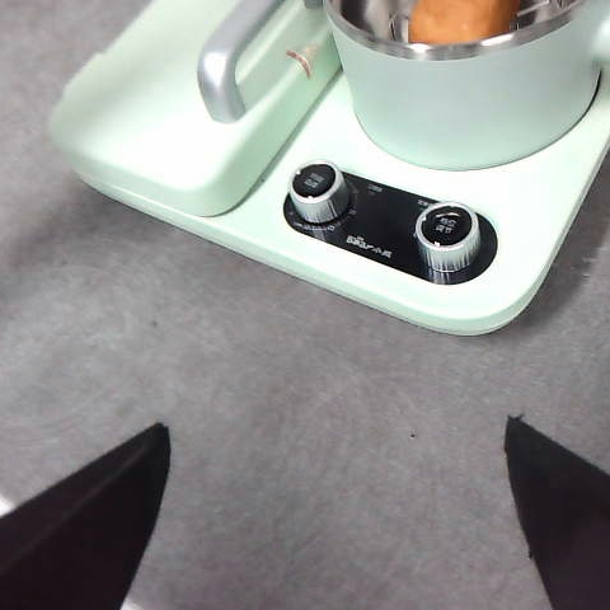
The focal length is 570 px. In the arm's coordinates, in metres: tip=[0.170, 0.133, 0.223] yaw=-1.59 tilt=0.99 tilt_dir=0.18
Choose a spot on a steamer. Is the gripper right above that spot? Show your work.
Steamer: at (479, 103)
Spot straight below the gripper: (452, 582)
Gap right in the image ≈ 0.049 m
Gap up in the image ≈ 0.207 m
Image right, in the arm's axes = (cos(yaw), sin(yaw)) = (cos(-1.59), sin(-1.59)) = (-0.019, -1.000)
Image up, in the arm's axes = (-sin(yaw), cos(yaw)) = (1.000, -0.019)
Move = gap right × image right + gap up × image up = 0.049 × (-0.019, -1.000) + 0.207 × (1.000, -0.019) = (0.206, -0.053) m
New position = tip + move = (0.170, 0.133) + (0.206, -0.053) = (0.376, 0.080) m
Distance to move = √(0.206² + (-0.053)²) = 0.213 m
Lined up (within 0.02 m)? 0.213 ≥ 0.02, so no
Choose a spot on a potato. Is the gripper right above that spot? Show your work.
Potato: at (461, 19)
Spot straight below the gripper: (452, 582)
Gap right in the image ≈ 0.046 m
Gap up in the image ≈ 0.239 m
Image right, in the arm's axes = (cos(yaw), sin(yaw)) = (cos(-1.59), sin(-1.59)) = (-0.019, -1.000)
Image up, in the arm's axes = (-sin(yaw), cos(yaw)) = (1.000, -0.019)
Move = gap right × image right + gap up × image up = 0.046 × (-0.019, -1.000) + 0.239 × (1.000, -0.019) = (0.238, -0.051) m
New position = tip + move = (0.170, 0.133) + (0.238, -0.051) = (0.408, 0.082) m
Distance to move = √(0.238² + (-0.051)²) = 0.243 m
Lined up (within 0.02 m)? 0.243 ≥ 0.02, so no
